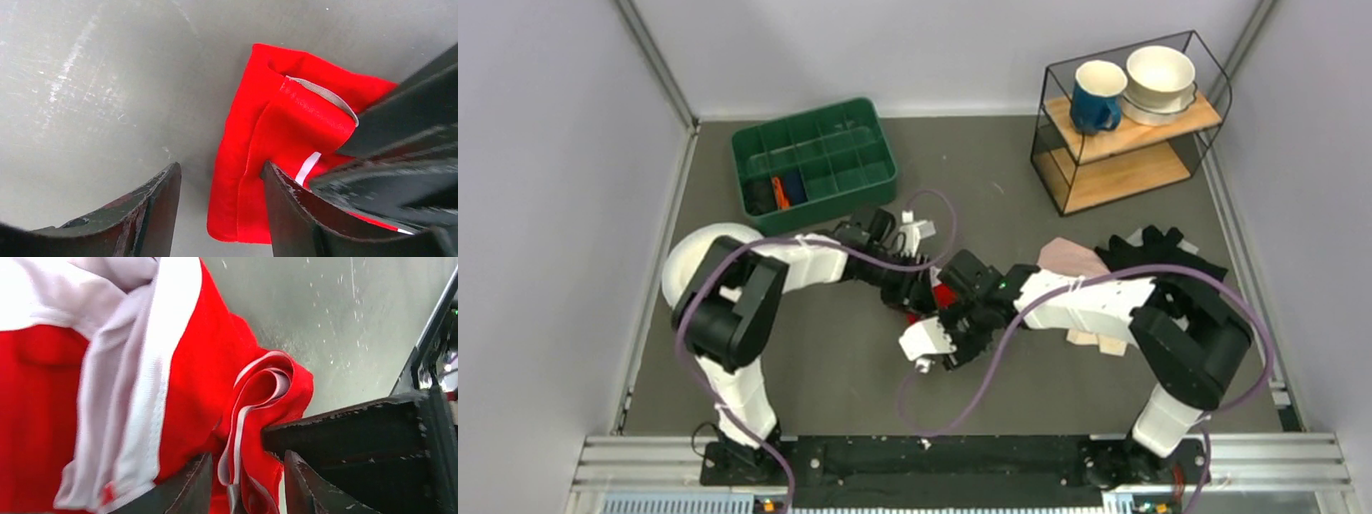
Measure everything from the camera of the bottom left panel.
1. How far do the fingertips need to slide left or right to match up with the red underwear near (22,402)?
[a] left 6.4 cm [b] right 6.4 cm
[a] left 6.4 cm
